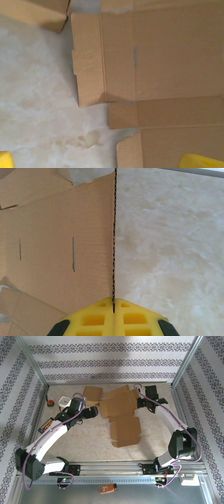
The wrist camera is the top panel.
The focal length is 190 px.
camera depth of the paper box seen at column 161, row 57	31.5 cm
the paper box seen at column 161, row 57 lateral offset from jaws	10.8 cm to the right
